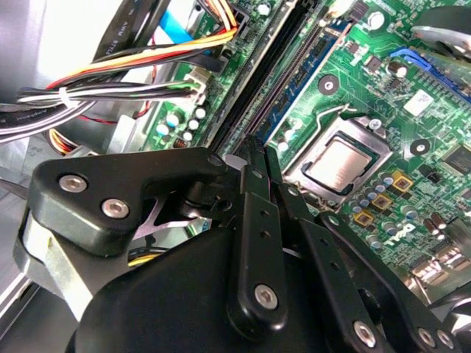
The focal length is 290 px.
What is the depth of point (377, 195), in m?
0.20
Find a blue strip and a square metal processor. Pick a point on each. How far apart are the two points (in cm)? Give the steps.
Blue strip: at (171, 26), depth ≈ 12.4 cm
Square metal processor: at (342, 162), depth ≈ 19.0 cm
Difference in the image plane ≈ 11.2 cm
Depth difference = 19.0 − 12.4 = 6.6 cm
Total distance = √(difference in the image plane² + depth difference²) = √(11.2² + 6.6²) = 13.0 cm
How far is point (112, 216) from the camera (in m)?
0.07
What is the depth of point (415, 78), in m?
0.16
